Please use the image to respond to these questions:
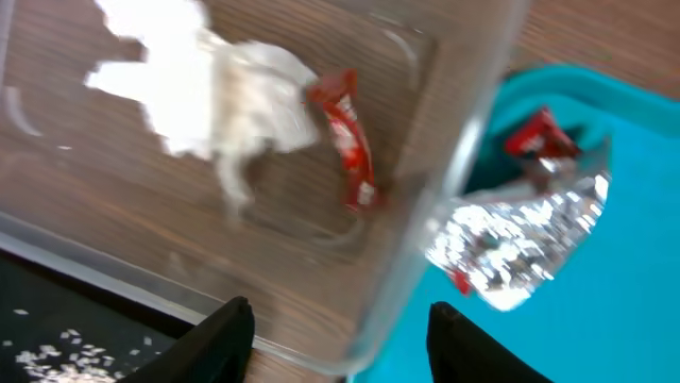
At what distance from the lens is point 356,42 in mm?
219

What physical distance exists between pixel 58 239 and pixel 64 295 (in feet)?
0.142

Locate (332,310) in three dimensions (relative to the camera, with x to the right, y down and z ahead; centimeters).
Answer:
(-0.7, 8.4, 24.9)

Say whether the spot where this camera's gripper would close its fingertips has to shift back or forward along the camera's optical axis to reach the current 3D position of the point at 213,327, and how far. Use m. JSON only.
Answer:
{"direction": "back", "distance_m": 0.022}

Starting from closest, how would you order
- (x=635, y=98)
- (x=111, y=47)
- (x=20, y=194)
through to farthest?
1. (x=635, y=98)
2. (x=111, y=47)
3. (x=20, y=194)

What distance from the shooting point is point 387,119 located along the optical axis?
224 mm

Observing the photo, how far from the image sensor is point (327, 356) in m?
0.255

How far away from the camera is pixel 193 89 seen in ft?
0.623

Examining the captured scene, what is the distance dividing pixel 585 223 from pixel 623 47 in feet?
0.371

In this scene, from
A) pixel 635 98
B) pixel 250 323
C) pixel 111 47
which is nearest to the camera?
pixel 250 323

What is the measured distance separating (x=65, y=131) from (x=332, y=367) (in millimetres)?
253

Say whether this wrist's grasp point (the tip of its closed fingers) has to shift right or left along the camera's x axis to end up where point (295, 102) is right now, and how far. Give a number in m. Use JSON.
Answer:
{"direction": "left", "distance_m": 0.027}

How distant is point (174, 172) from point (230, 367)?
198 mm

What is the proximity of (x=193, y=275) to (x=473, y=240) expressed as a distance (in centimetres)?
19.8

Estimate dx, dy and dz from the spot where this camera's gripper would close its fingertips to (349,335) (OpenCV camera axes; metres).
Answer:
(0.006, 0.070, 0.155)

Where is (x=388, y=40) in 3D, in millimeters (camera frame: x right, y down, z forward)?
(29, -96, 216)

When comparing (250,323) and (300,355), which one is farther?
(300,355)

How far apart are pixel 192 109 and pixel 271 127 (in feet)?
0.147

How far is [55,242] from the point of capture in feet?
0.870

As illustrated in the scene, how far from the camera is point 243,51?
0.195 m

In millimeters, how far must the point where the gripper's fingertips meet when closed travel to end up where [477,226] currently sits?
127

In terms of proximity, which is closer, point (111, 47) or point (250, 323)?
point (250, 323)

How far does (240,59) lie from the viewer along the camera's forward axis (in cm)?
19.2

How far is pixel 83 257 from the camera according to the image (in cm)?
26.4

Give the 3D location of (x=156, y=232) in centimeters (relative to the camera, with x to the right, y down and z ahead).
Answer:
(-13.7, 2.9, 25.4)

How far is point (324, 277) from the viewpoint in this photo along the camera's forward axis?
0.806ft
